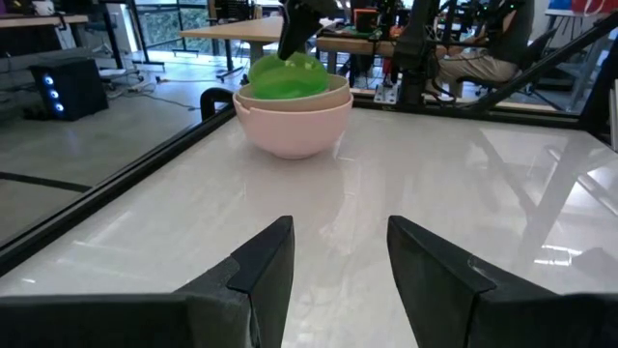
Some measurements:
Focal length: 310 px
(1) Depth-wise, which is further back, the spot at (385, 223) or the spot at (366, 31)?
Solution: The spot at (366, 31)
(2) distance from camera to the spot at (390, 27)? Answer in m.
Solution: Approximately 2.063 meters
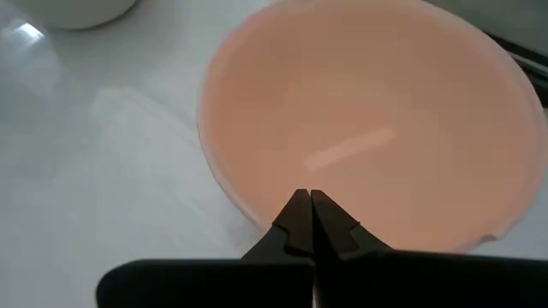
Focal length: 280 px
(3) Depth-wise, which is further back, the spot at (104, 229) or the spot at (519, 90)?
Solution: The spot at (104, 229)
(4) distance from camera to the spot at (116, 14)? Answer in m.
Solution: Approximately 0.296 meters
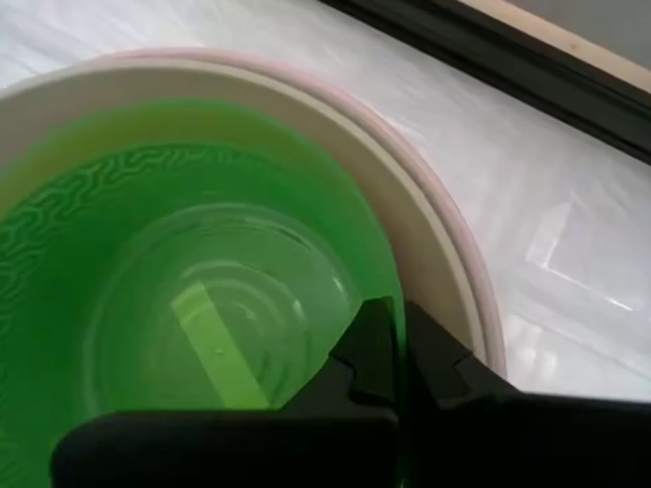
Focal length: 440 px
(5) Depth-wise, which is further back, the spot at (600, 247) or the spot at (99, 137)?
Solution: The spot at (600, 247)
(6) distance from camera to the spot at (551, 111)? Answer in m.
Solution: Approximately 0.209 meters
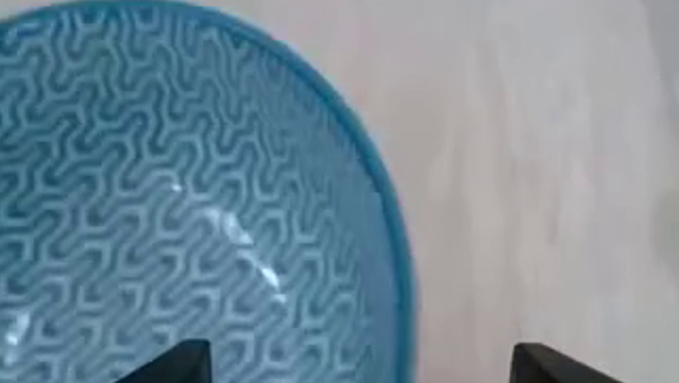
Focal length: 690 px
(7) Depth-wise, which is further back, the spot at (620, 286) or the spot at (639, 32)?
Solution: The spot at (639, 32)
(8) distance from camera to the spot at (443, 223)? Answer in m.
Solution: Approximately 0.165 meters
